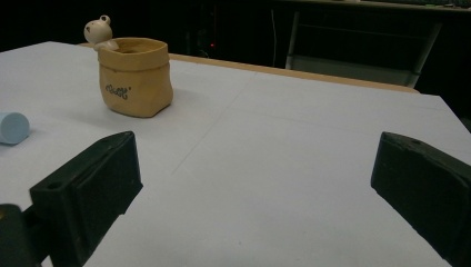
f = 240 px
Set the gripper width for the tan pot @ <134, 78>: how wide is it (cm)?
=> about 7.9 cm
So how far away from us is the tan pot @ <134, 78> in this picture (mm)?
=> about 260 mm
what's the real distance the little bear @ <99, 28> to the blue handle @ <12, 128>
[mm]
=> about 129 mm
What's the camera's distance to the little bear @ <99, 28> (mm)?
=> about 250 mm
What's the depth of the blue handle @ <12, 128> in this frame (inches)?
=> about 9.1 in
